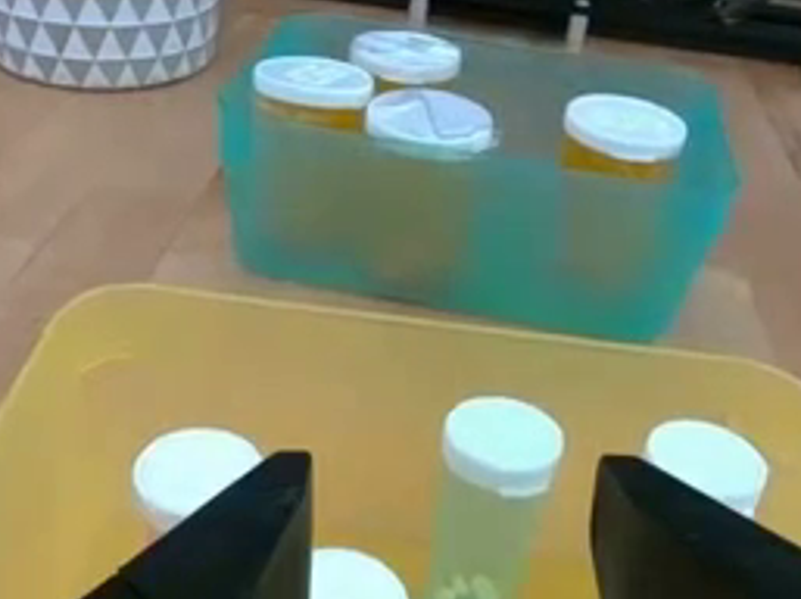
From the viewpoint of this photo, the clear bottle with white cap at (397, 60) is 41.8 cm away.
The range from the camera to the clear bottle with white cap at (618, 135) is 36.6 cm.
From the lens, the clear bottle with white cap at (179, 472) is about 20.9 cm away.
